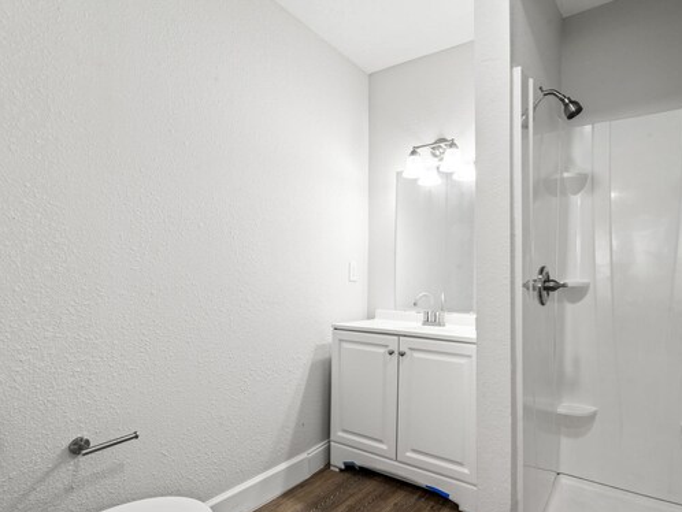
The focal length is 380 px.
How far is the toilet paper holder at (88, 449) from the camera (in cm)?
126.1
